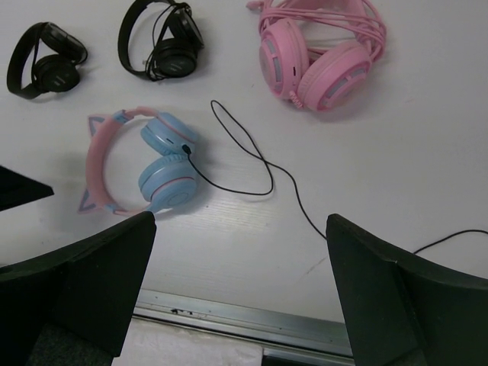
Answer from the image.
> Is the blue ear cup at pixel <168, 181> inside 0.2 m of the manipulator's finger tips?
no
